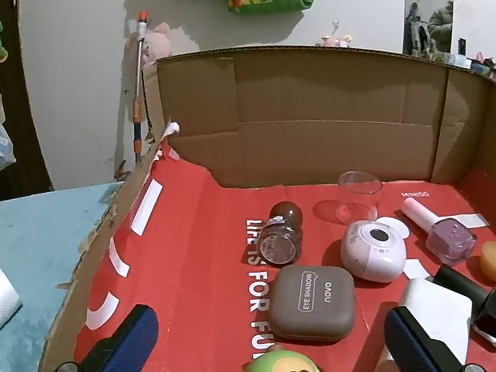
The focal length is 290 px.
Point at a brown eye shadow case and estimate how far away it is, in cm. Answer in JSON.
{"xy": [312, 304], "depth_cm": 15.4}
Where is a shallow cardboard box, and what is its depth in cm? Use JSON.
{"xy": [319, 114], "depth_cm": 25.6}
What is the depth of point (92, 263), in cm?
12.1
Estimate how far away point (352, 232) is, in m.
0.193
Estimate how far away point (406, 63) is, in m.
0.223
